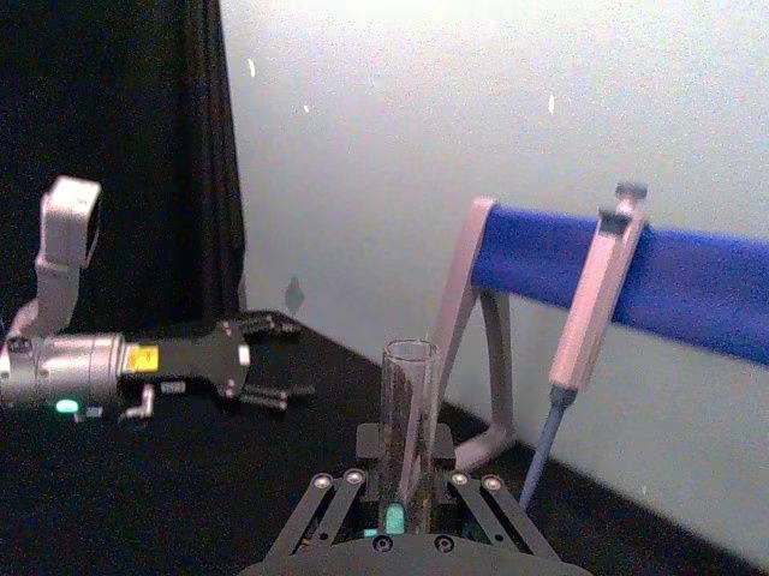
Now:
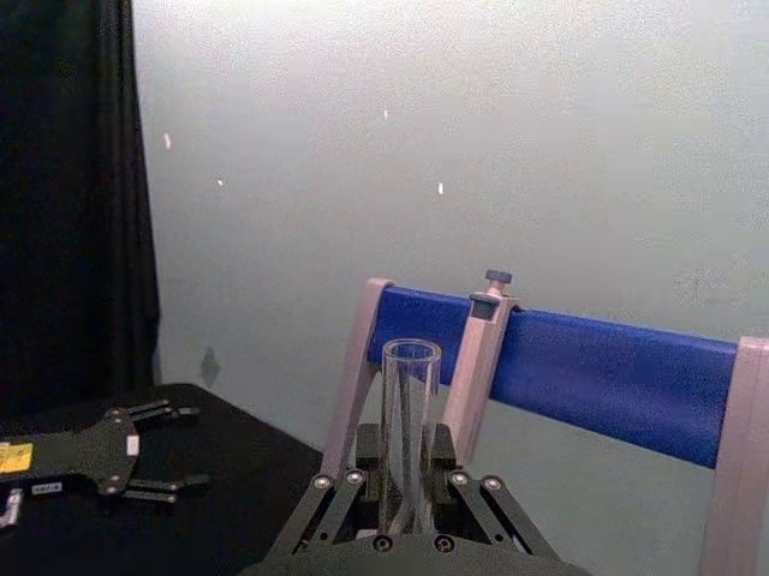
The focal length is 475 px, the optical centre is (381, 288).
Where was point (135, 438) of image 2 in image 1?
[245, 349]
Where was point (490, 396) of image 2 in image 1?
[613, 320]
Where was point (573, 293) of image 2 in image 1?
[703, 218]
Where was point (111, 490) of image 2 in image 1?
[229, 393]
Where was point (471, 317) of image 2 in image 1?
[598, 234]
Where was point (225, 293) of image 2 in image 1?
[310, 223]
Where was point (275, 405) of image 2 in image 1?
[360, 332]
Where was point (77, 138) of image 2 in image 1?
[166, 68]
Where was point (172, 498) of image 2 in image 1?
[282, 405]
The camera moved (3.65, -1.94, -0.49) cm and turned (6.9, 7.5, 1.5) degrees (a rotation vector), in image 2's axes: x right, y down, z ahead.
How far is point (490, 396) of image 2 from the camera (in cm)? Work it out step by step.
In image 1: (613, 320)
Lens distortion: small
With the camera's turn undone = (613, 320) rotated by (-6.9, -7.5, -1.5) degrees = (544, 370)
Parallax in x = 544 - 490 = 54 px
Pixels from centre = 544 - 381 = 163 px
Depth = (focal length · move right - pixels from centre · move ahead) / parallax = (475 · 3.65 - 163 · (-0.49)) / 54 = (1733.75 - (-79.87)) / 54 = 1813.62 / 54 = 33.6 cm
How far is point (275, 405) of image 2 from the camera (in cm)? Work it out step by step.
In image 1: (360, 332)
Lens distortion: small
With the camera's turn undone = (360, 332) rotated by (-6.9, -7.5, -1.5) degrees = (298, 393)
Parallax in x = 298 - 275 = 23 px
Pixels from centre = 298 - 381 = -83 px
Depth = (focal length · move right - pixels from centre · move ahead) / parallax = (475 · 3.65 - (-83) · (-0.49)) / 23 = (1733.75 - 40.67) / 23 = 1693.08 / 23 = 73.6 cm
